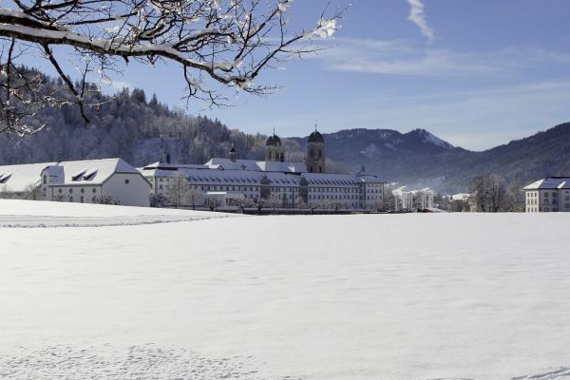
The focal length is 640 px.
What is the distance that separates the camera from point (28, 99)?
772cm

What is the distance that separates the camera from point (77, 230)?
98.4ft

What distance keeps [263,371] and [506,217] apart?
3931 cm

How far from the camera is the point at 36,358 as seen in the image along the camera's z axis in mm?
6343

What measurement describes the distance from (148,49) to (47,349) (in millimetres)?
3201

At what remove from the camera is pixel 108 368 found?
236 inches

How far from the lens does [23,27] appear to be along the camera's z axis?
18.7 ft

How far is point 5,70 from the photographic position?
7829 mm

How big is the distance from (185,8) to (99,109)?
7.28 feet

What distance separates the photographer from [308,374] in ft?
18.5

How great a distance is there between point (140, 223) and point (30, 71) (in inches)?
1179

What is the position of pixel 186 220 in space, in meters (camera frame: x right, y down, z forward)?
(-6.25, 1.94, 41.98)

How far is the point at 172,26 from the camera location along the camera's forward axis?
624cm

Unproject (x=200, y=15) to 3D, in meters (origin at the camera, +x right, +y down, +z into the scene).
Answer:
(-0.82, -1.72, 6.34)

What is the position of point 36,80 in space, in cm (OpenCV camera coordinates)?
(-282, -126, 750)

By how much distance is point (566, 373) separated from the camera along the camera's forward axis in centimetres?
545
